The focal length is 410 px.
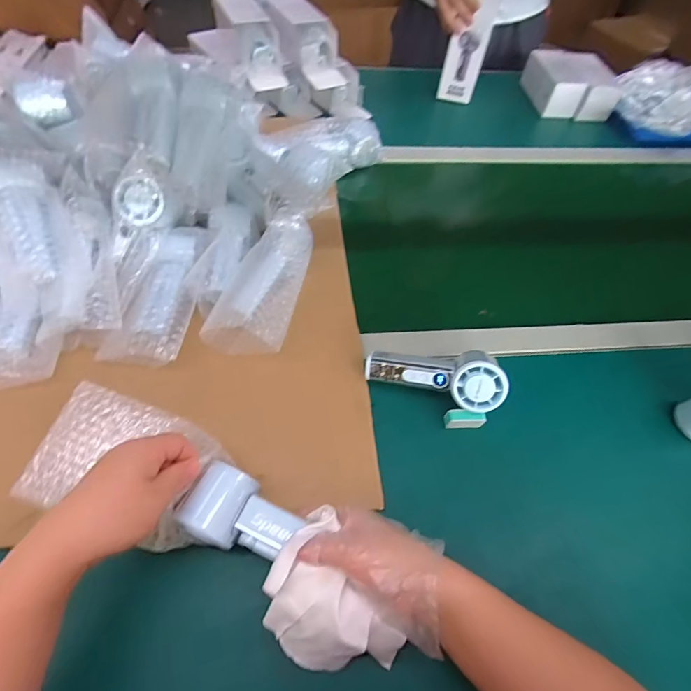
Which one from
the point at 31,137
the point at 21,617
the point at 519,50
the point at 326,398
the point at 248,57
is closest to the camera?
the point at 21,617

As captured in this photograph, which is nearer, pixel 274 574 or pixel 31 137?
pixel 274 574

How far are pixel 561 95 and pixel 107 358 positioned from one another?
3.205 feet

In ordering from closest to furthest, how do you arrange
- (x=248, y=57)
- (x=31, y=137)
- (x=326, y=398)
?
(x=326, y=398), (x=31, y=137), (x=248, y=57)

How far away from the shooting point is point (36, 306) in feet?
1.53

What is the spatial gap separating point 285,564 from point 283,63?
2.786 feet

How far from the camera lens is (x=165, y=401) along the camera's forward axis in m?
0.46

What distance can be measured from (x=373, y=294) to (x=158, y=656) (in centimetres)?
125.5

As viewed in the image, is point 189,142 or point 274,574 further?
point 189,142

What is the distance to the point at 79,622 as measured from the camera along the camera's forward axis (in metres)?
0.36

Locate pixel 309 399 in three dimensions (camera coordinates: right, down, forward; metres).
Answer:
(-0.040, 0.059, 0.446)

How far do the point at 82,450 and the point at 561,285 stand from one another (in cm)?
127.0

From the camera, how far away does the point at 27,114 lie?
528 mm

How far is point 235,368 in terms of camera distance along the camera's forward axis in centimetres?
48.5

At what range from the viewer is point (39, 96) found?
1.737 feet

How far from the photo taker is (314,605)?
31.6cm

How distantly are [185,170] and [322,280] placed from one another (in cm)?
22.8

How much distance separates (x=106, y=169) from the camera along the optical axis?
48.3 centimetres

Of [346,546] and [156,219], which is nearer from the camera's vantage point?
[346,546]

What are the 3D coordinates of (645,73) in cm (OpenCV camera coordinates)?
(64.4, -58.4, 87.4)

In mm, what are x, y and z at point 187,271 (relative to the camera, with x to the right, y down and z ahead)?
(-190, -89, 488)

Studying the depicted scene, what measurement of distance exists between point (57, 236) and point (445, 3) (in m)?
0.80

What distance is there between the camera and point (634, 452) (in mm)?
510
